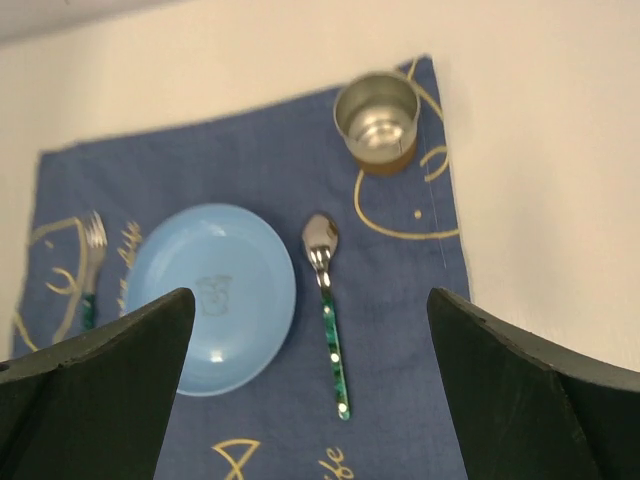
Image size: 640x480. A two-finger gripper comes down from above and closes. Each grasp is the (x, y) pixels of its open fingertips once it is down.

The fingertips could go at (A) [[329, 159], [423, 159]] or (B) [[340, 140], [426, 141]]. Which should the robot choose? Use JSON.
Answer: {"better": "B", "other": "slips"}

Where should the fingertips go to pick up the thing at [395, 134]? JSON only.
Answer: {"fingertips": [[339, 147], [425, 128]]}

